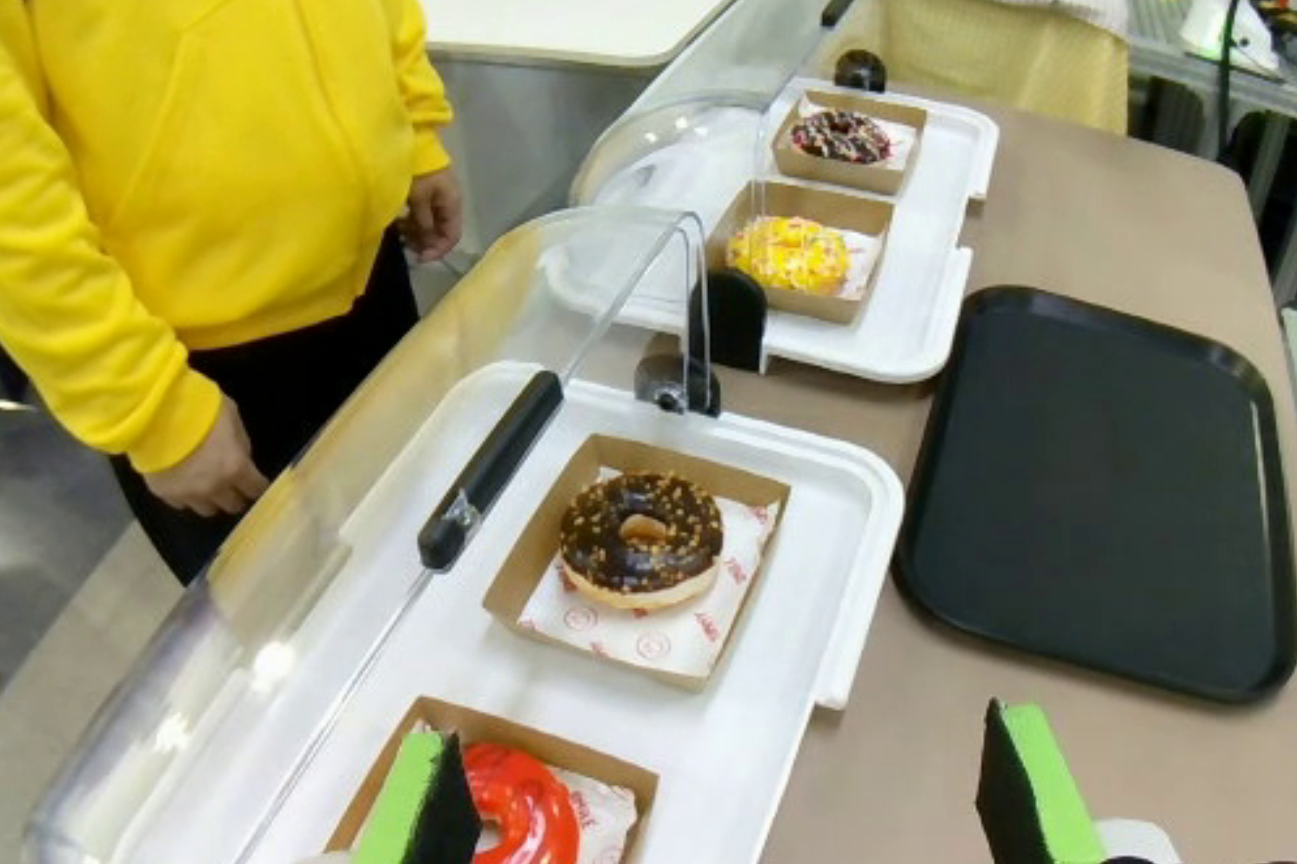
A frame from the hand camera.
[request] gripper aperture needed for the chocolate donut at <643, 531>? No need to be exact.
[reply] Approximately 9 cm
